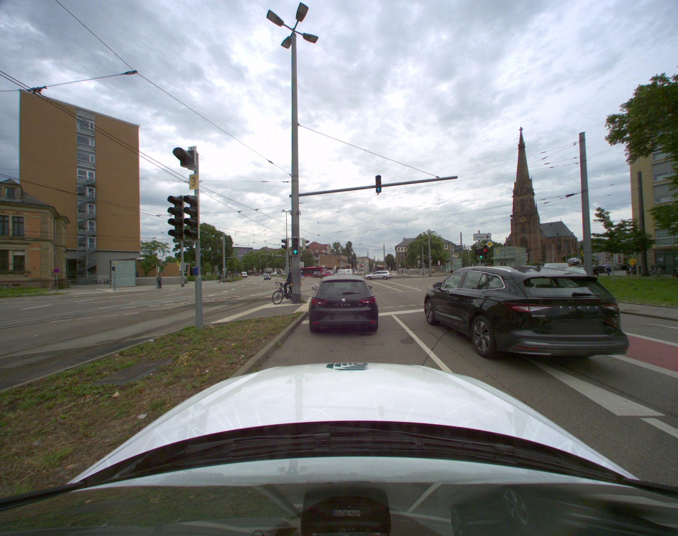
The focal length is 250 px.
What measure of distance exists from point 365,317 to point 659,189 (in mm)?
48269

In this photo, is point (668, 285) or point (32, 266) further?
point (32, 266)

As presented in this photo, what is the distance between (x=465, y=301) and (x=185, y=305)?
43.9ft

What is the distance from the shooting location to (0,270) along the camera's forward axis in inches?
1209

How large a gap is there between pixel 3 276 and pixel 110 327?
4034 centimetres

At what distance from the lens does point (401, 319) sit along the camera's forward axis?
7936 mm

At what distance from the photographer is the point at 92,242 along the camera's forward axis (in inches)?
2195

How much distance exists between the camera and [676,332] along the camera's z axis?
19.4 feet

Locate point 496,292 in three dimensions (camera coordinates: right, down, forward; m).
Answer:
(2.59, 0.43, 4.30)

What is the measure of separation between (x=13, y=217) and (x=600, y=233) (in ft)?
204

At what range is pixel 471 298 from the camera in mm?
4870

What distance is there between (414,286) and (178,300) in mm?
19341

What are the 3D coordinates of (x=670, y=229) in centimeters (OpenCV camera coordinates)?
(3366, -371, 2615)

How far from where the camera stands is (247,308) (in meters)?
11.1

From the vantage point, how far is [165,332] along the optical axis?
6269mm

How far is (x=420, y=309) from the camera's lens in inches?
394

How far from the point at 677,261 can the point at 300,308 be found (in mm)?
47128

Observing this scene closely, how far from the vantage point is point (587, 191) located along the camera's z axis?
1673cm

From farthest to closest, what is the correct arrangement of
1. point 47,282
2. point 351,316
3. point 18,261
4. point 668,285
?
point 18,261, point 47,282, point 668,285, point 351,316

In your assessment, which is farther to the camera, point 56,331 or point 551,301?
point 56,331

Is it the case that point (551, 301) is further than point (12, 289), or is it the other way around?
point (12, 289)

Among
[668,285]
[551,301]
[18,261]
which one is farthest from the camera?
[18,261]

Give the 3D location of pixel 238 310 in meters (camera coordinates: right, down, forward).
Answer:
(-4.48, 1.85, 10.80)
